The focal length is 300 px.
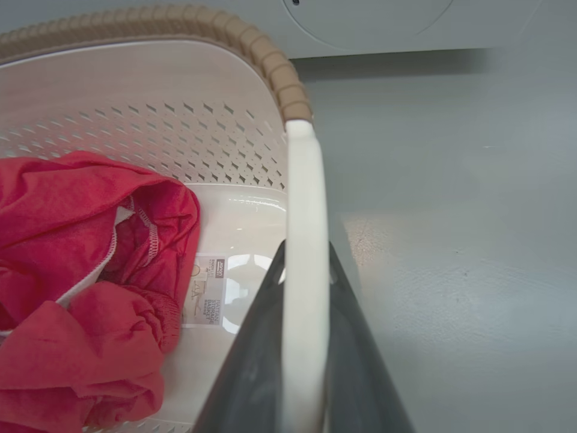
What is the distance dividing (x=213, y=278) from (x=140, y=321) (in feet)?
0.227

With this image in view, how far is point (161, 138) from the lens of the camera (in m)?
0.222

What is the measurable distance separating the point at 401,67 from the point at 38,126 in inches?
11.79

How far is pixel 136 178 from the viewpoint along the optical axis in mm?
217

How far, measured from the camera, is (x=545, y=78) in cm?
23.8

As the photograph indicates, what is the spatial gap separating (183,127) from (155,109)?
19 mm

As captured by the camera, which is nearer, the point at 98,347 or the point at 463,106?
the point at 98,347

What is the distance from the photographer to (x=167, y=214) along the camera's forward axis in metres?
0.241

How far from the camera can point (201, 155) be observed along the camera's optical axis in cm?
22.9

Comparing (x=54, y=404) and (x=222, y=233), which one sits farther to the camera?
(x=222, y=233)

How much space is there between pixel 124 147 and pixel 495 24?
29.1cm

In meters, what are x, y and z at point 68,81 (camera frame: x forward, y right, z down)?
(0.191, -0.132, -0.081)

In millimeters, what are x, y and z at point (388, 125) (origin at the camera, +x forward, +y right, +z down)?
(258, 88, -79)

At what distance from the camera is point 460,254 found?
21.1 cm

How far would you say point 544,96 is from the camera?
23.4 cm

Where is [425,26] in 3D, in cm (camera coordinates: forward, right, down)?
(22.5, 10.5, -14.6)

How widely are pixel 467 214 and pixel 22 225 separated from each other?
29.8cm

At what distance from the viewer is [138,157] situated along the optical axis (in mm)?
239

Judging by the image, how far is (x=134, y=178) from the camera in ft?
0.710

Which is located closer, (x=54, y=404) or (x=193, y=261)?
(x=54, y=404)

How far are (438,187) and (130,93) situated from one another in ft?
0.753
